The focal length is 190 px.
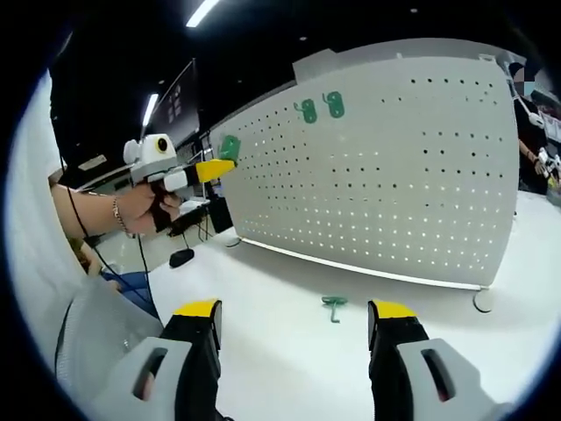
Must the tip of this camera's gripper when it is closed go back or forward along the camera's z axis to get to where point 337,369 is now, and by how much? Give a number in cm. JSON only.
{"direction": "forward", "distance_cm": 4.4}

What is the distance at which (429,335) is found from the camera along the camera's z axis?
0.167 m

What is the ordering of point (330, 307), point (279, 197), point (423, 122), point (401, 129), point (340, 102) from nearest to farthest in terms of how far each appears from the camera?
point (423, 122), point (401, 129), point (340, 102), point (330, 307), point (279, 197)

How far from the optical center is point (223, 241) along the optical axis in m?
0.635

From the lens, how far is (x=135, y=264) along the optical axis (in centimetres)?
218.5

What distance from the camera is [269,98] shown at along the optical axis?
12.78 inches

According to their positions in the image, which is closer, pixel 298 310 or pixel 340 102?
pixel 340 102

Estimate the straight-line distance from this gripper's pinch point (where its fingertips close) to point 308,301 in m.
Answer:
0.207

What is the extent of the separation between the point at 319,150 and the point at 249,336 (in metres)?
0.337

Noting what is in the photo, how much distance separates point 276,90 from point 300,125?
3.929m

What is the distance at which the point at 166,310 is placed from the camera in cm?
31.6

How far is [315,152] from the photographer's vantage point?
31.5 centimetres

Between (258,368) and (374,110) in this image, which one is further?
(374,110)

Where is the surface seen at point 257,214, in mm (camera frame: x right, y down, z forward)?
(-92, -3, 499)

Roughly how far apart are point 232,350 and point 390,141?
395mm

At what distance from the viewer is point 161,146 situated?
0.218 m

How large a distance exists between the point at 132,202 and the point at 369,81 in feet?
1.307

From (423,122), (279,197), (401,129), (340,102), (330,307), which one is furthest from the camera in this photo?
(279,197)

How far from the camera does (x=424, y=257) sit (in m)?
0.251

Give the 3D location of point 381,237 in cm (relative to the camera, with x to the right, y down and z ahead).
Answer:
(15.7, 3.8, 29.4)

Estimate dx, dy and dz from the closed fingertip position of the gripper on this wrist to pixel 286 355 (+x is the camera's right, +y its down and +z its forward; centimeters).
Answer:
(-1.8, 14.3, 8.0)

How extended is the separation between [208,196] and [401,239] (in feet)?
2.820

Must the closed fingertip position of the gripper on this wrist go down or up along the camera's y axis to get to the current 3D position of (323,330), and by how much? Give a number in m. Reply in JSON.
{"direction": "down", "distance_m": 0.119}

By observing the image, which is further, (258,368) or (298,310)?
(298,310)

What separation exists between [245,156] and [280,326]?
1.257 feet

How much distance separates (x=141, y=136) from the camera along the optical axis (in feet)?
10.197

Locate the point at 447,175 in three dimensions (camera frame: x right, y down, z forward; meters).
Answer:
(0.219, -0.056, 0.187)
